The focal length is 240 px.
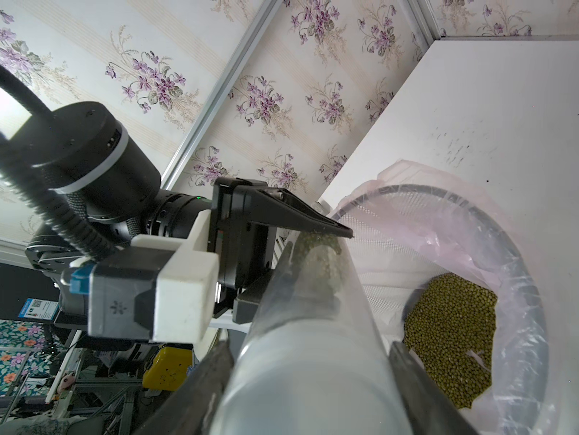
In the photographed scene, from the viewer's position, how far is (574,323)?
287 mm

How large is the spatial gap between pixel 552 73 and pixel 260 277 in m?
0.614

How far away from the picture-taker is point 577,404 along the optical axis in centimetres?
26.5

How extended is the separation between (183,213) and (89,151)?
69 mm

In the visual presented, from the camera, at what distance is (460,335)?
0.361m

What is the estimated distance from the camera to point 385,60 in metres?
0.679

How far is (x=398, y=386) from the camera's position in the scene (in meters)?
0.076

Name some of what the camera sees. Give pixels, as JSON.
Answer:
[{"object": "clear jar", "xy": [307, 301]}]

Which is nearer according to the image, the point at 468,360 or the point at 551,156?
the point at 468,360

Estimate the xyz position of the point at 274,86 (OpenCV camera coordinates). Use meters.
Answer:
(-0.035, -0.310, 0.620)

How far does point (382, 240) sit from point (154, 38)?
56.7cm

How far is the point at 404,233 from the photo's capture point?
28.6 cm

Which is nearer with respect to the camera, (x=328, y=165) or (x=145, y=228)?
(x=145, y=228)

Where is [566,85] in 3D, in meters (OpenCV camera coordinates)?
(0.479, -0.213, 0.383)

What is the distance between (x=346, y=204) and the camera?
0.965ft

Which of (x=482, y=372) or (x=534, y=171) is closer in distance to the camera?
(x=482, y=372)

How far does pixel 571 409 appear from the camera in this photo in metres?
0.267

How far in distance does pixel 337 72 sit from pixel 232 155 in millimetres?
355
